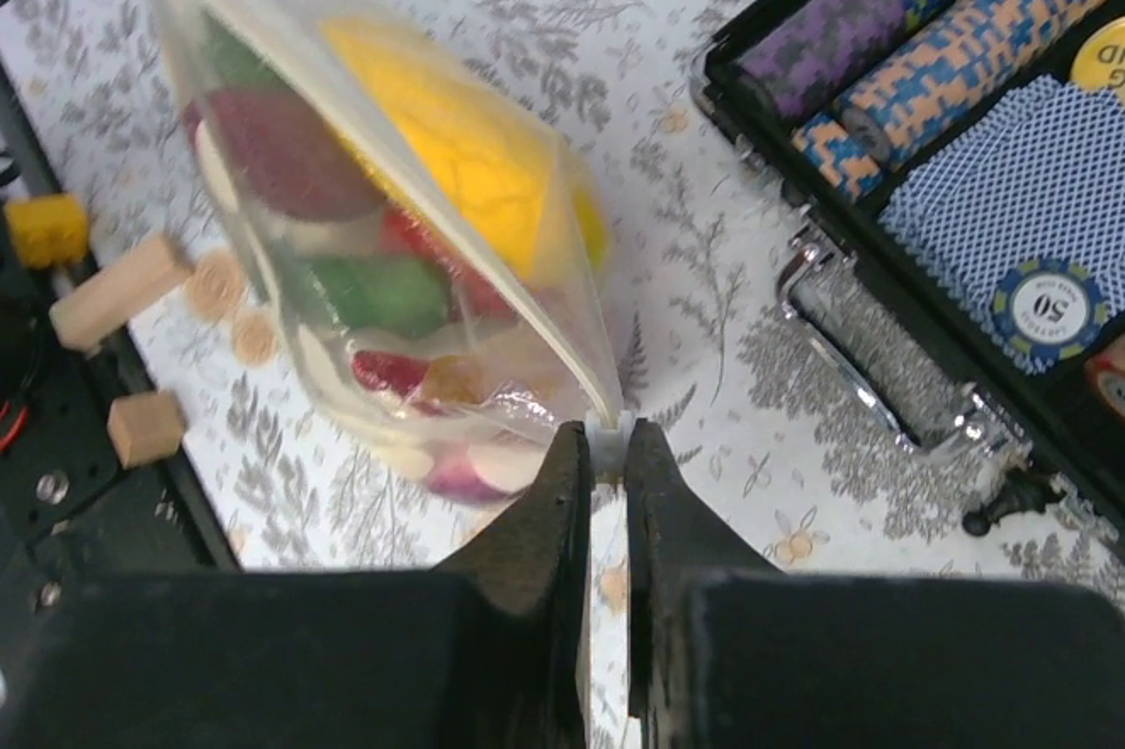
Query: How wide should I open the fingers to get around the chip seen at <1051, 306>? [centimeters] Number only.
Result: 4.0
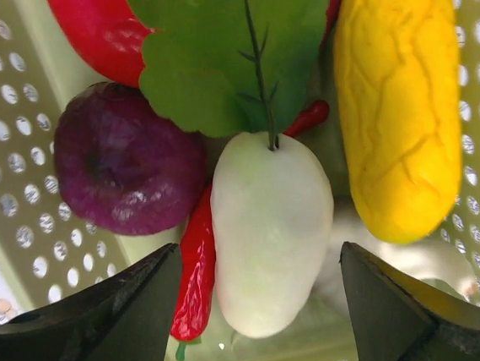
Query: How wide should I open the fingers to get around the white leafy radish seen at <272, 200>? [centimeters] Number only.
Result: 5.4
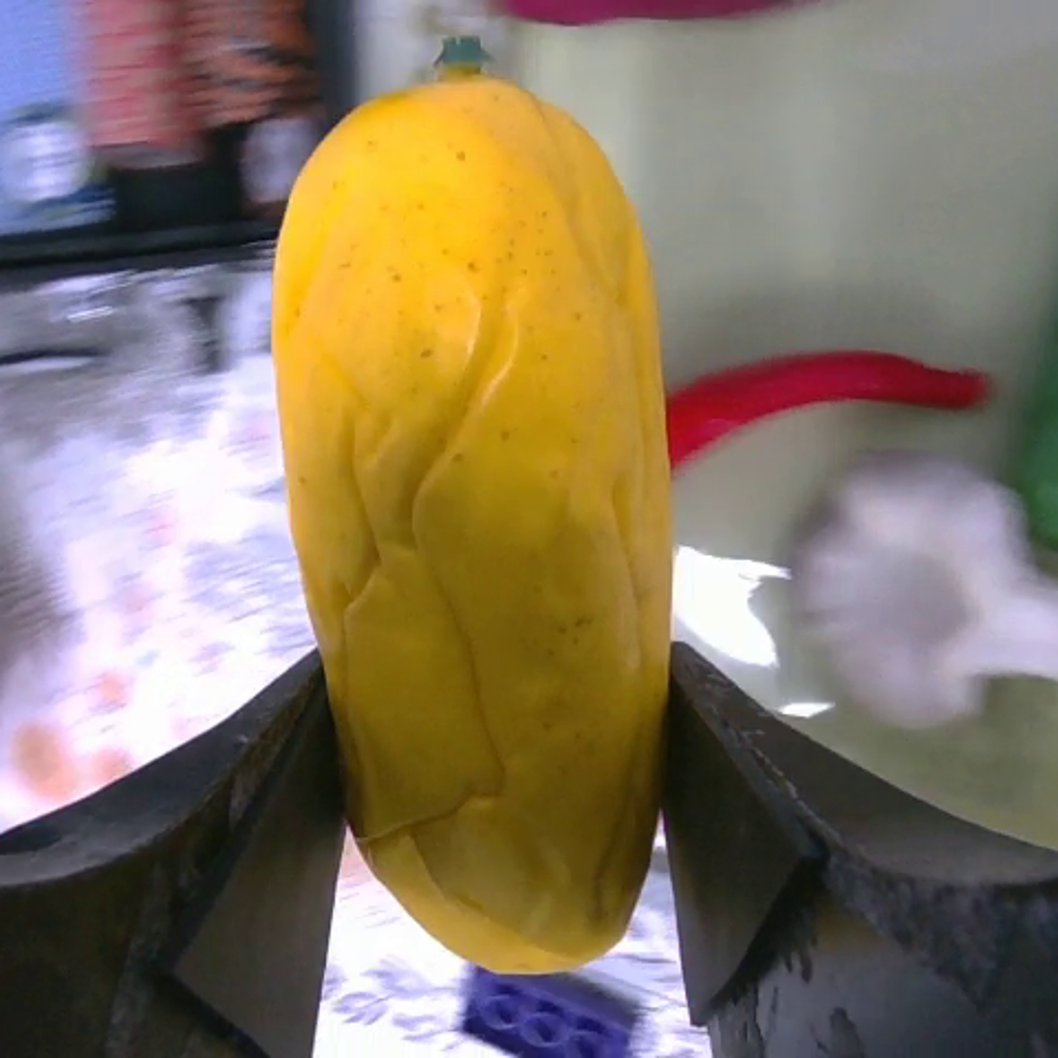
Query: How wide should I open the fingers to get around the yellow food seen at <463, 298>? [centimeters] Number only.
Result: 4.4
